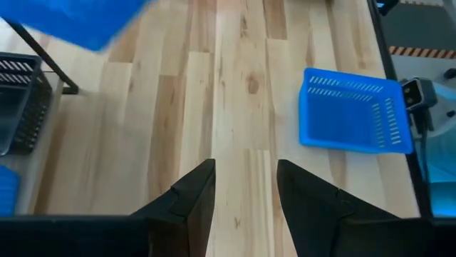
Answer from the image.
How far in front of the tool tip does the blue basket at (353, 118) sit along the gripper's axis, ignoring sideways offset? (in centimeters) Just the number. 27.4
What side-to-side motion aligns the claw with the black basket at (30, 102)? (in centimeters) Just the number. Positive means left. 22.7
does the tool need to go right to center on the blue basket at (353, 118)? yes
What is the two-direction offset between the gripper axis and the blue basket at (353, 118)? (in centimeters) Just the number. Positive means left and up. [-19.7, -5.7]
